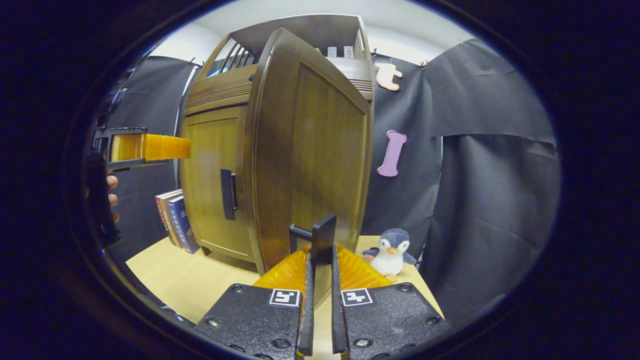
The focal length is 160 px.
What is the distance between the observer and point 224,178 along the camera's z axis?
0.334 m

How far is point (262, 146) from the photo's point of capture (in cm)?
12.5

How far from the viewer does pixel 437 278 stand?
0.608 meters

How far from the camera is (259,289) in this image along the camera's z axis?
65mm

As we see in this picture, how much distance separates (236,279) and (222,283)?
6.0cm

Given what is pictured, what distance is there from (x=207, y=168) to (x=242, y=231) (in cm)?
22.8

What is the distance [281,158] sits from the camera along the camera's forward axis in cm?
14.5

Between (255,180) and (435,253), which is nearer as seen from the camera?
(255,180)

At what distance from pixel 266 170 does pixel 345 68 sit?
353mm

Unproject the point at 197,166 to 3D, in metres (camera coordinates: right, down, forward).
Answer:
(-0.357, -0.056, 0.362)

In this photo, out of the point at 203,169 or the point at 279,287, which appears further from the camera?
the point at 203,169

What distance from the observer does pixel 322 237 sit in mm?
115

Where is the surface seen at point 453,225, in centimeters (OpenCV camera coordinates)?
(73.2, 26.3, 63.5)

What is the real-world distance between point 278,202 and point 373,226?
110.9 cm

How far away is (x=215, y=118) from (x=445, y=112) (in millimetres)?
1109

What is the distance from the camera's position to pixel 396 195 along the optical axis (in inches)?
40.45

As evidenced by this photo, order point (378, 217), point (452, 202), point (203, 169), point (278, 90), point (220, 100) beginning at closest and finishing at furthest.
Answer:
point (278, 90)
point (220, 100)
point (203, 169)
point (452, 202)
point (378, 217)

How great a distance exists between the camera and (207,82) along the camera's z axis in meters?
0.300

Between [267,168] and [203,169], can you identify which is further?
[203,169]

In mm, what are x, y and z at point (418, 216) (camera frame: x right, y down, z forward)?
(720, 270, 1003)

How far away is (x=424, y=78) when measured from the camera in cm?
77.3

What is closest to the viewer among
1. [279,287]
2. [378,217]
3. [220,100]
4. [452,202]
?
[279,287]

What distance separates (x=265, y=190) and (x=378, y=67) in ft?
4.237
